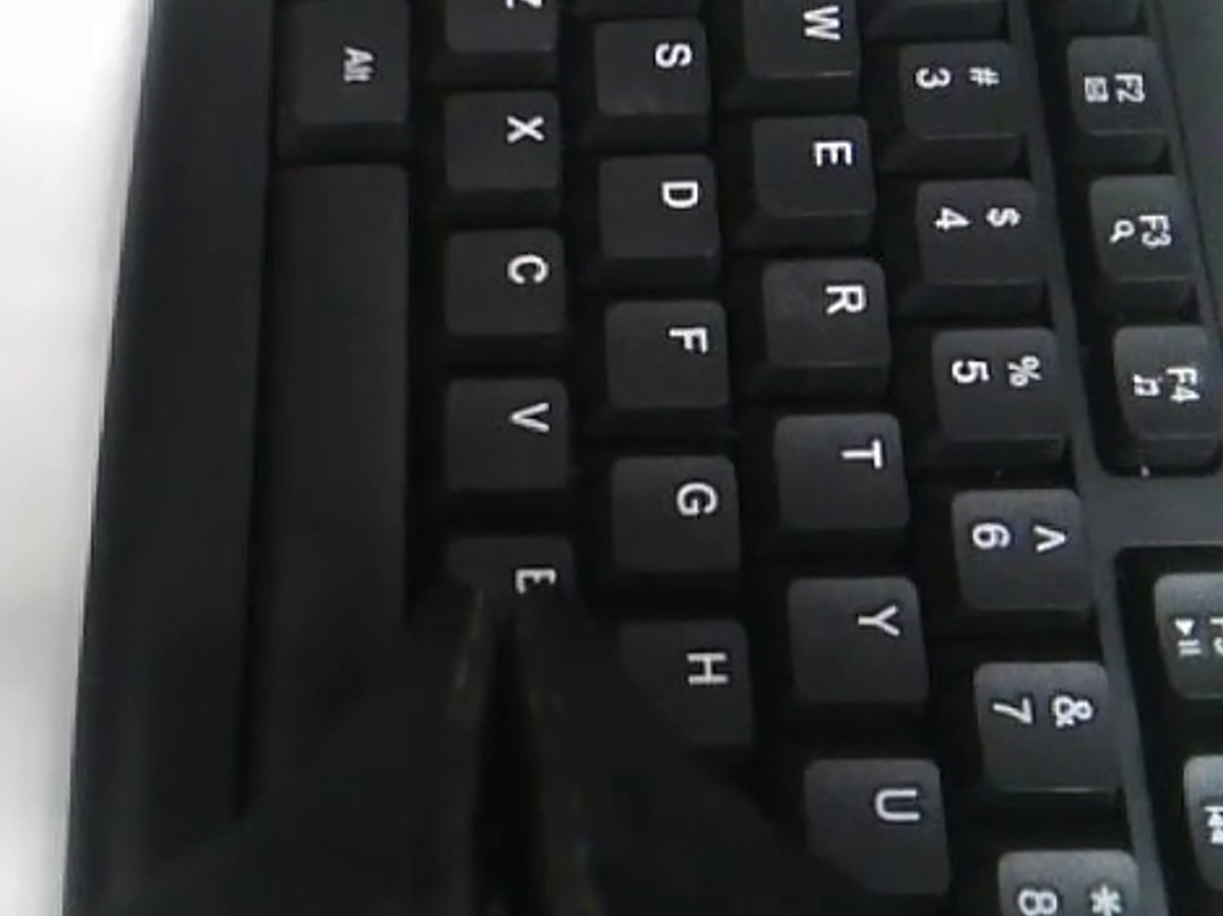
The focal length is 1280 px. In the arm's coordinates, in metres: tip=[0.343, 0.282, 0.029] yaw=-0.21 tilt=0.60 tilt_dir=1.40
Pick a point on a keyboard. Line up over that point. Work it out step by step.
Keyboard: pixel (667, 204)
Spot straight below the gripper: (500, 737)
Gap right in the image ≈ 0.020 m
Gap up in the image ≈ 0.063 m
Image right, in the arm's axes = (cos(yaw), sin(yaw)) = (cos(-0.21), sin(-0.21)) = (0.978, -0.208)
Image up, in the arm's axes = (-sin(yaw), cos(yaw)) = (0.208, 0.978)
Move = gap right × image right + gap up × image up = 0.020 × (0.978, -0.208) + 0.063 × (0.208, 0.978) = (0.033, 0.057) m
Target = tip + move = (0.343, 0.282) + (0.033, 0.057) = (0.376, 0.339) m
Length of the move = √(0.033² + 0.057²) = 0.066 m
Already lined up (within 0.02 m)? 0.066 ≥ 0.02, so no
